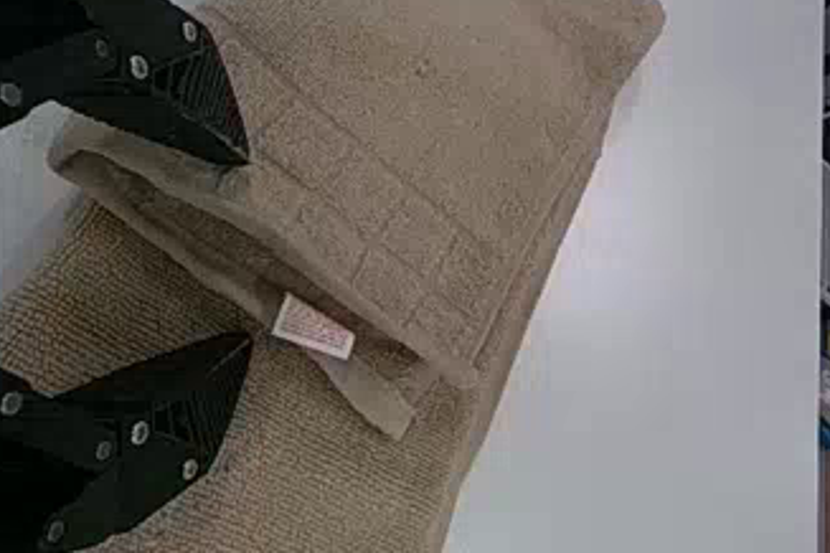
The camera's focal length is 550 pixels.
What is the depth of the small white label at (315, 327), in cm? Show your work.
Physical span ≈ 2.7 cm
Endpoints: (279, 313), (352, 343)
Apparent span = √((352 - 279)² + (343 - 313)²) = 79 px
Distance from the camera = focal length × physical span / apparent span = 550 × 2.7 / 79 = 18.8 cm
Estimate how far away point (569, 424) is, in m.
0.264
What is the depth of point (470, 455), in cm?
22.5
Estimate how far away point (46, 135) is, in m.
0.184
